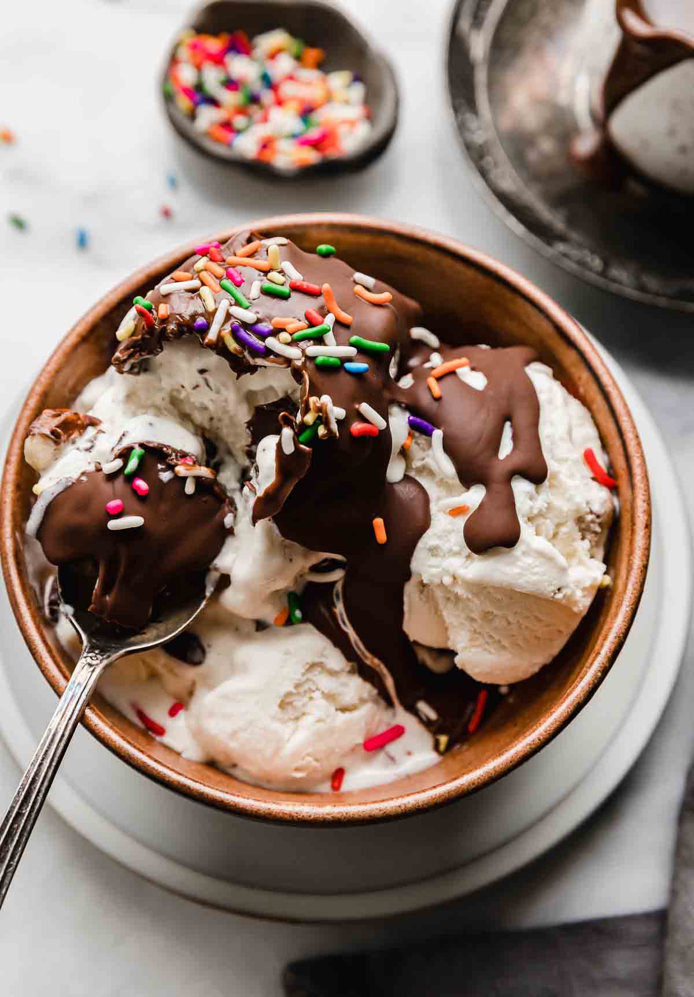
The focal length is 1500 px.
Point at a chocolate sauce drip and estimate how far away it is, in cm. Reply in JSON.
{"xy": [484, 432], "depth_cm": 27.7}
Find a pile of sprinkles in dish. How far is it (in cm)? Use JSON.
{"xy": [268, 97], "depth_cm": 36.9}
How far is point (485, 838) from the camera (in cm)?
30.3
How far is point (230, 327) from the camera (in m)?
0.260
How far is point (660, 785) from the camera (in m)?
0.327
